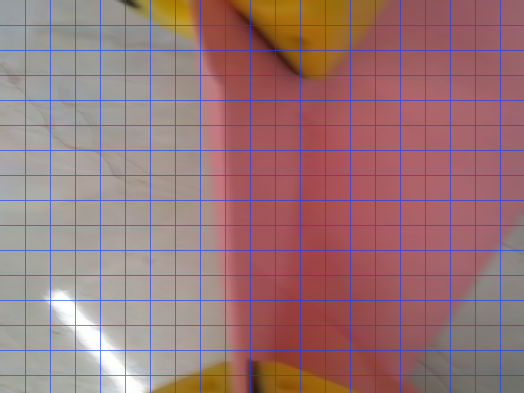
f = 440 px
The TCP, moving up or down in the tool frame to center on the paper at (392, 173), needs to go 3.5 cm up.
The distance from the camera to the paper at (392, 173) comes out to 10.7 cm.
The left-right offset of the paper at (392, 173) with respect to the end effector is 3.5 cm right.
